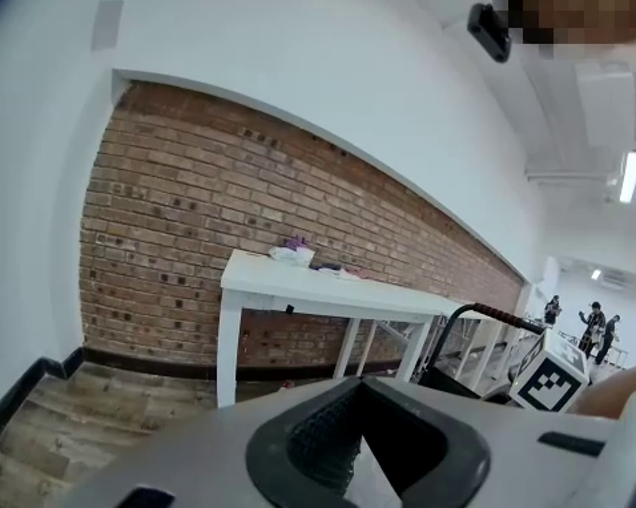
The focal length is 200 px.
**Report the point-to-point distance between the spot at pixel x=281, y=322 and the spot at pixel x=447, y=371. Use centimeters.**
169.2

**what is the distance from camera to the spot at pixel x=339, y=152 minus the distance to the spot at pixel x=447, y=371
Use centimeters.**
-39.6

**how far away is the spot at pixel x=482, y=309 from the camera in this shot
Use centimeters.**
56.4

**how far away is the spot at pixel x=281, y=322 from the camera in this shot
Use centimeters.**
108.3

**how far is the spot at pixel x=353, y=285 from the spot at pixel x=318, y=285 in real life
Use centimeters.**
22.2

